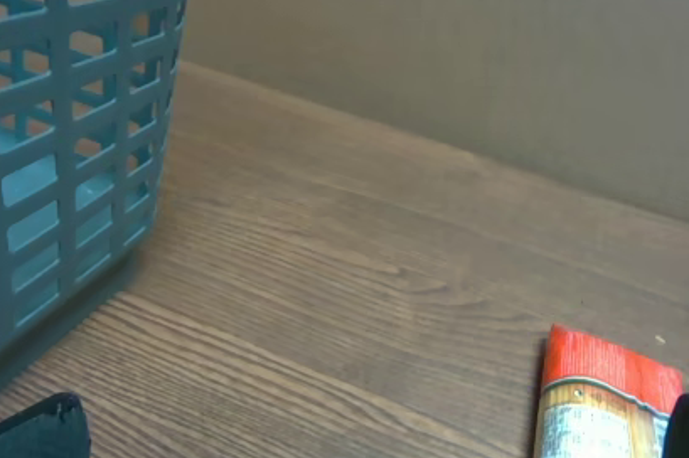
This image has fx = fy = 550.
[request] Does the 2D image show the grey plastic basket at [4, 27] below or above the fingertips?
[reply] above
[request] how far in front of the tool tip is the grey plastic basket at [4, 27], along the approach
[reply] 11cm
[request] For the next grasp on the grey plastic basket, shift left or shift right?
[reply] left
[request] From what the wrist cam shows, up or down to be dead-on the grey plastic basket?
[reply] up
